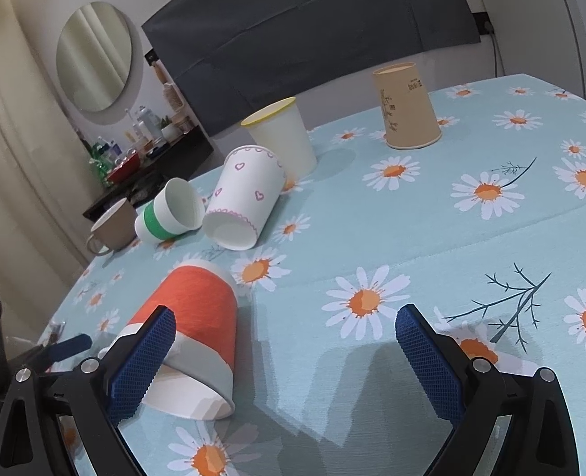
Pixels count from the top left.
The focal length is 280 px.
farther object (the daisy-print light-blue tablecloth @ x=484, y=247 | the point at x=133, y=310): point at x=133, y=310
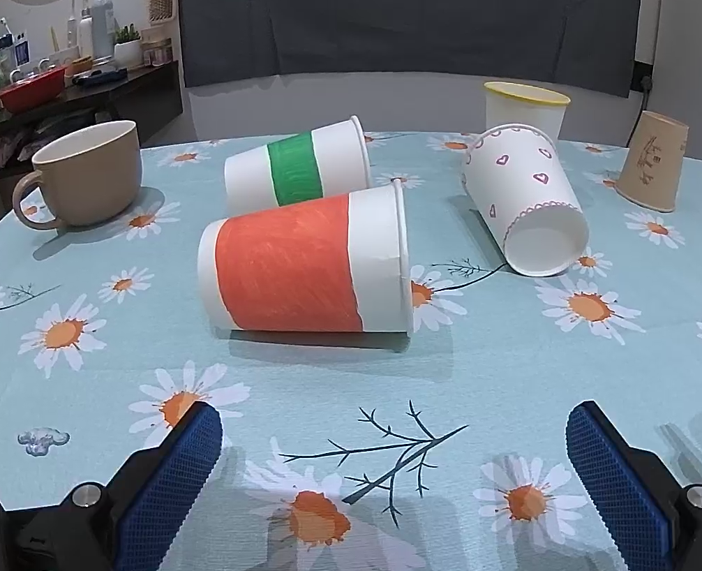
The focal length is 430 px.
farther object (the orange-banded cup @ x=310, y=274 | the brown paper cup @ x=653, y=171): brown paper cup
